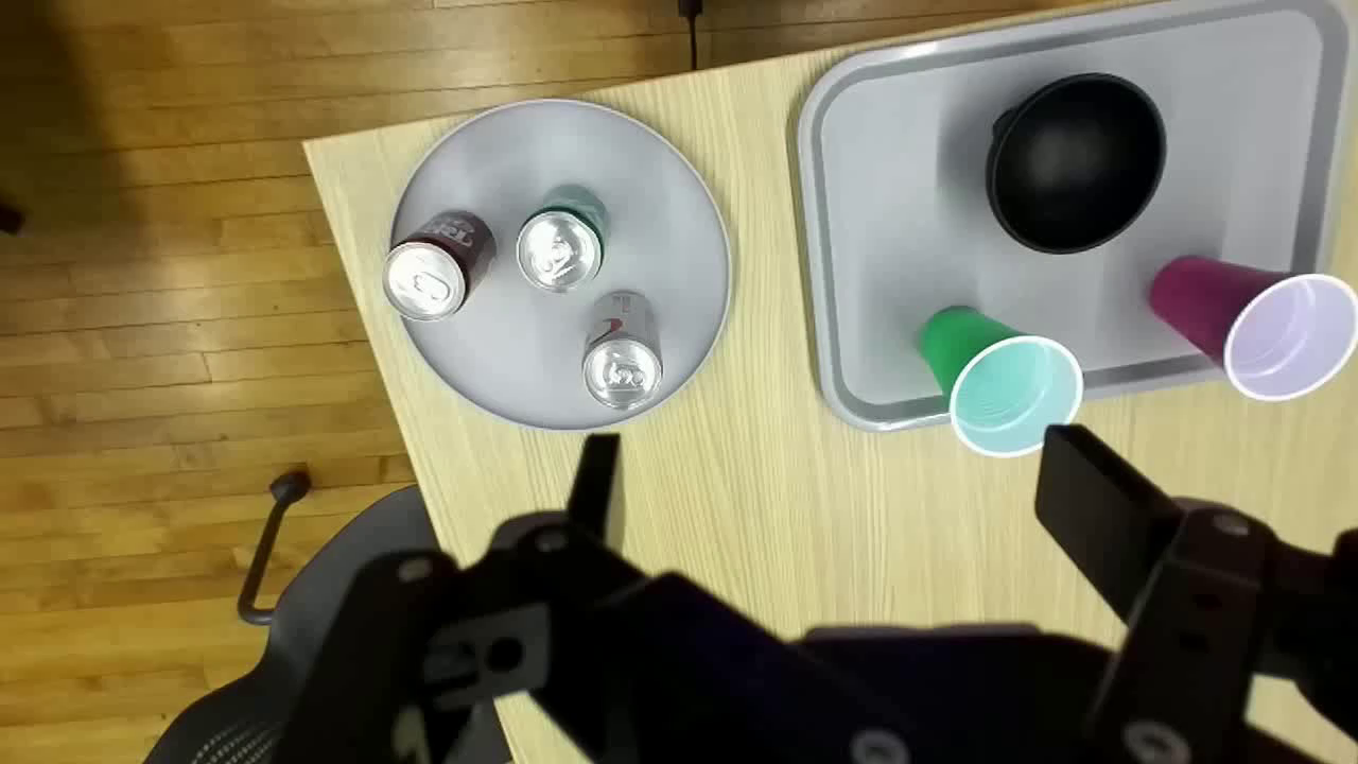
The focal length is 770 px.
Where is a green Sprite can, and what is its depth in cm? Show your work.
Location: (561, 246)
Edge pixels: (532, 215), (599, 266)
Size in the image = sqrt((599 - 532)**2 + (266 - 215)**2) = 84 px
Real size ~ 5.3 cm
Distance = focal length * real size / size in the image = 770 * 5.3 / 84 = 48.6 cm
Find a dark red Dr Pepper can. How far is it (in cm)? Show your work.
Location: (437, 266)
Edge pixels: (409, 234), (469, 294)
Size in the image = sqrt((469 - 409)**2 + (294 - 234)**2) = 85 px
Real size ~ 5.2 cm
Distance = focal length * real size / size in the image = 770 * 5.2 / 85 = 47.1 cm
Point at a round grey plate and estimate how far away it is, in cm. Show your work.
Location: (508, 370)
Edge pixels: (421, 163), (699, 365)
Size in the image = sqrt((699 - 421)**2 + (365 - 163)**2) = 344 px
Real size ~ 26.2 cm
Distance = focal length * real size / size in the image = 770 * 26.2 / 344 = 58.6 cm
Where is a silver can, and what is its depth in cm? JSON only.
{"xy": [621, 362], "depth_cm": 53.0}
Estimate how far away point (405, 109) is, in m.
1.24
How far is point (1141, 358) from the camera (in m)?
0.66
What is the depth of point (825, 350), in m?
0.63
